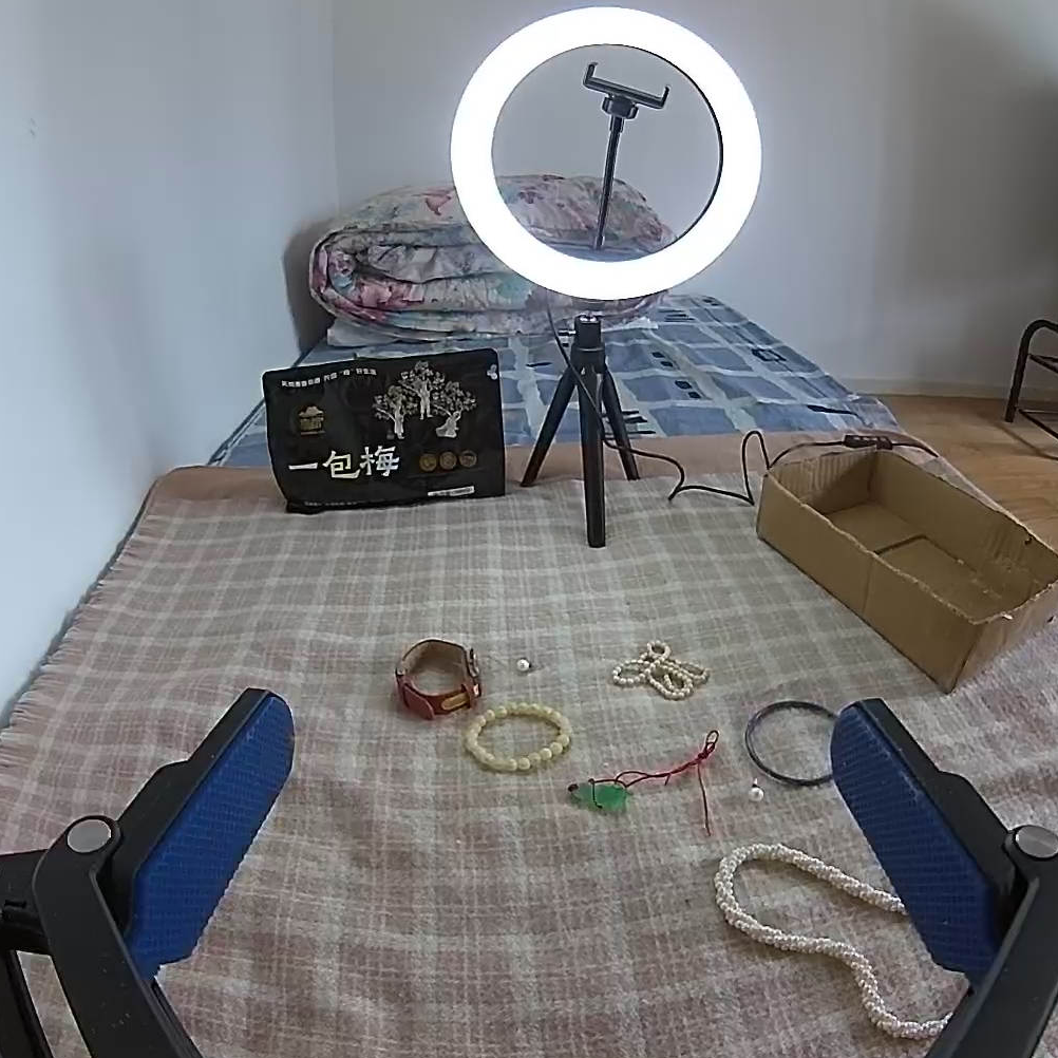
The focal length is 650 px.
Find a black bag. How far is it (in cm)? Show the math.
Position in the image: (386, 445)
Edge pixels: (378, 360), (391, 506)
Span in pixels = sqrt((391 - 378)**2 + (506 - 360)**2) = 147 px
Real span ~ 14.3 cm
Distance from the camera = focal length * real span / span in pixels = 650 * 14.3 / 147 = 63.2 cm
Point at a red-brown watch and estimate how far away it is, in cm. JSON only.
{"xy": [439, 680], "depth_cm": 42.9}
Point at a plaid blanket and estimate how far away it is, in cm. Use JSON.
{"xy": [450, 958], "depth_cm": 25.6}
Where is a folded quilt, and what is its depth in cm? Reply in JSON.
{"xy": [450, 260], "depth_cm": 120.3}
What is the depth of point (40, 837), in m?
0.269
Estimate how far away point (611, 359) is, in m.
1.149
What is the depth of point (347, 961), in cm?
24.8
